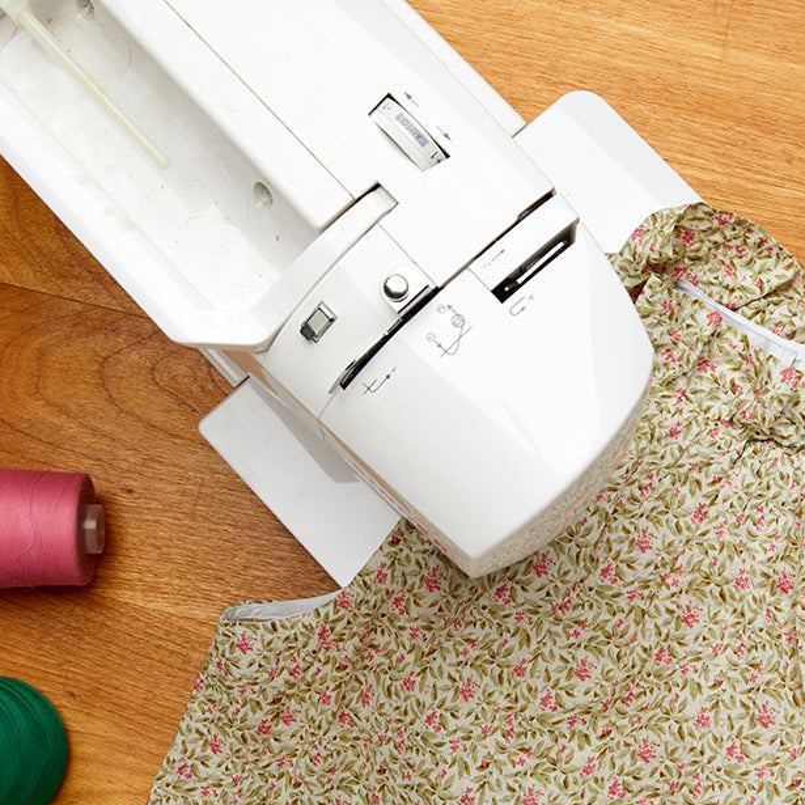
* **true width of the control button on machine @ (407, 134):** 1.1 centimeters.
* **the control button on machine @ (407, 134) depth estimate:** 56.9 centimeters.
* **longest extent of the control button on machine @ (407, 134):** 2.9 centimeters.
